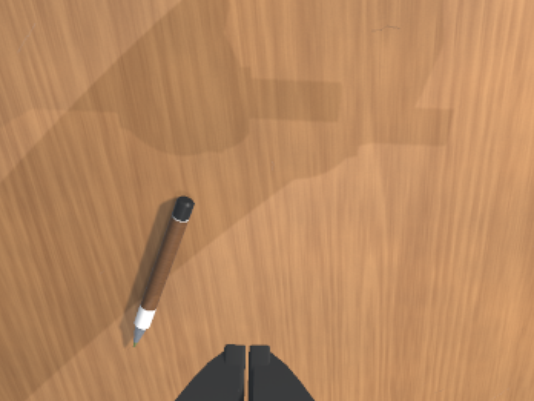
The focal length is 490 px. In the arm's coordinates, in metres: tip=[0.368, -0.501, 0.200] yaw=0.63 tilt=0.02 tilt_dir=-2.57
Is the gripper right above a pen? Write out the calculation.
Pen: pixel (163, 265)
Spot straight below the gripper: (256, 205)
Gap right in the picture ≈ -0.048 m
Gap up in the picture ≈ -0.033 m
Picture right, in the arm's axes = (cos(yaw), sin(yaw)) = (cos(0.63), sin(0.63)) = (0.808, 0.589)
Picture up, in the arm's axes = (-sin(yaw), cos(yaw)) = (-0.589, 0.808)
Move = gap right × picture right + gap up × picture up = -0.048 × (0.808, 0.589) + (-0.033) × (-0.589, 0.808) = (-0.019, -0.055) m
Target = tip + move = (0.368, -0.501) + (-0.019, -0.055) = (0.349, -0.556) m
Length of the move = √((-0.019)² + (-0.055)²) = 0.058 m
Lined up (within 0.02 m)? 0.058 ≥ 0.02, so no
